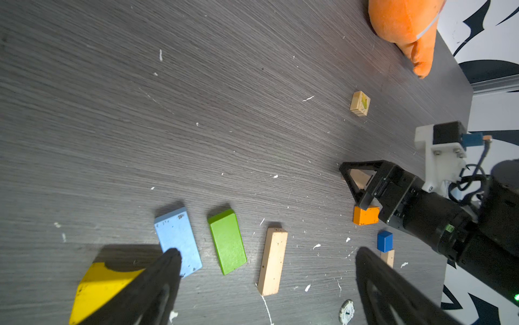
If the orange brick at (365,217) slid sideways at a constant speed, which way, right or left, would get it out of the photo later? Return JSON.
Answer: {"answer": "left"}
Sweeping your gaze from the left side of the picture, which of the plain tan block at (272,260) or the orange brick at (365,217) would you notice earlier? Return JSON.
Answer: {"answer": "the plain tan block"}
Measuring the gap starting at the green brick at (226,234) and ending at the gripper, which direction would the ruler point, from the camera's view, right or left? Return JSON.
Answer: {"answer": "right"}
